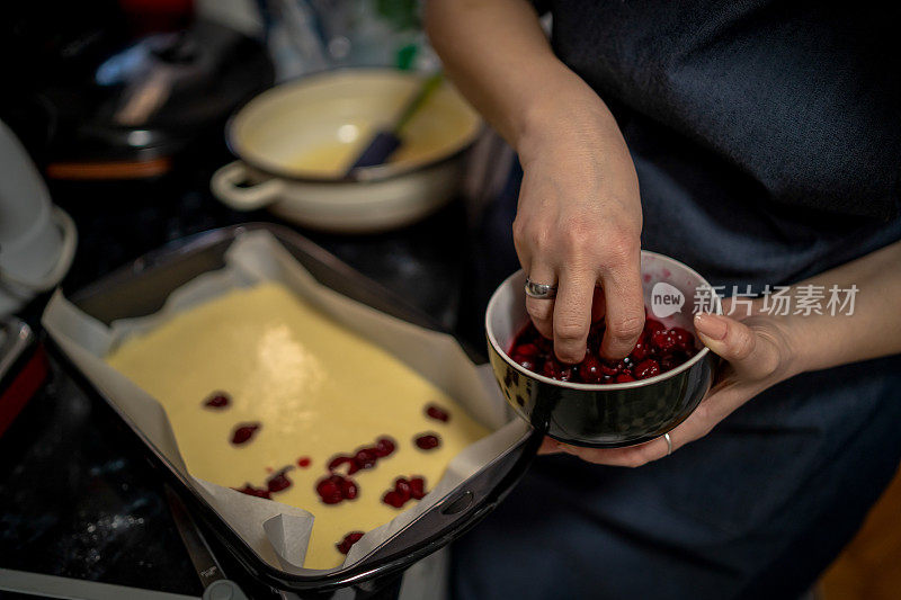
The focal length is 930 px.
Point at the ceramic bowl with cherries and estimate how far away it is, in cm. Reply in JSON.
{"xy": [600, 379], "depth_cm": 55.8}
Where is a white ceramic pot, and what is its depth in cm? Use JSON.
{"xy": [332, 136], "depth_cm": 95.6}
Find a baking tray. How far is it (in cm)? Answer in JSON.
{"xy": [340, 277], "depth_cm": 75.2}
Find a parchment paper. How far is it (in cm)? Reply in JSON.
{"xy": [376, 325], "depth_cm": 74.3}
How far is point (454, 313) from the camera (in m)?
0.838
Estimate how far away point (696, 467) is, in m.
0.710
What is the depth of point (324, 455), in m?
0.678
